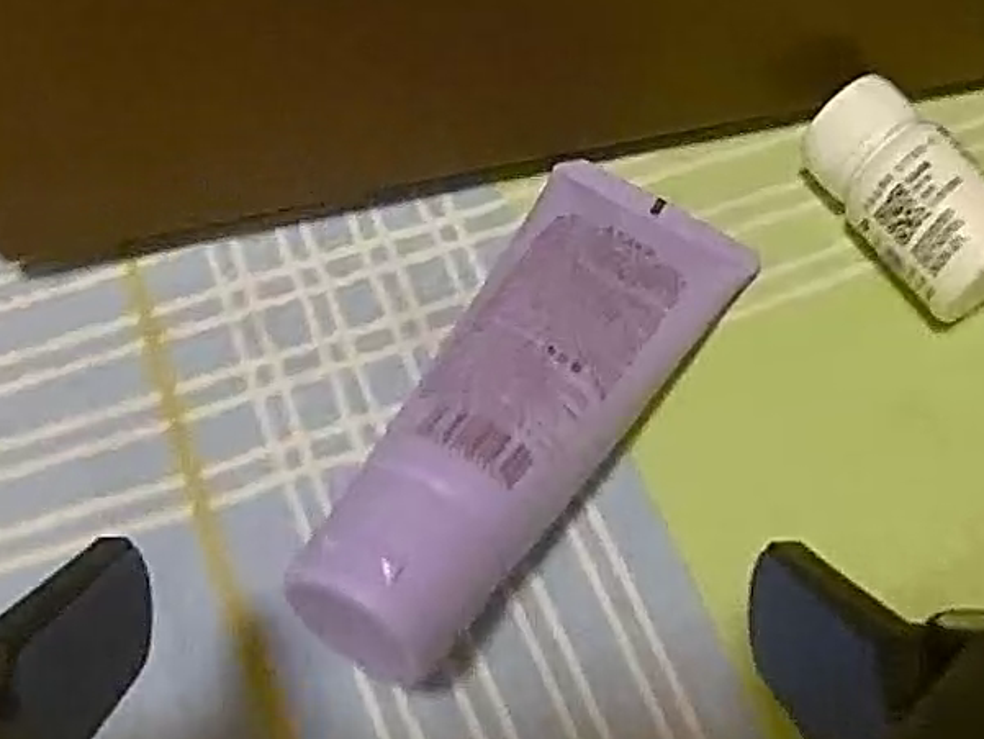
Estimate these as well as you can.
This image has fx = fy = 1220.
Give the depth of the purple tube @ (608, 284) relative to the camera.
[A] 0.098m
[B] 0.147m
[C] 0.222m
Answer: [C]
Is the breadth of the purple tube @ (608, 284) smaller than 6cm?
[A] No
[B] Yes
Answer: [B]
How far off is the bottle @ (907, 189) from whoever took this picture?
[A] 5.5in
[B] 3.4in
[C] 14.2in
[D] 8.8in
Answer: [D]
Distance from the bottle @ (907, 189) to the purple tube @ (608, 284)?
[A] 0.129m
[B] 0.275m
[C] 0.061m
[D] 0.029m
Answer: [C]
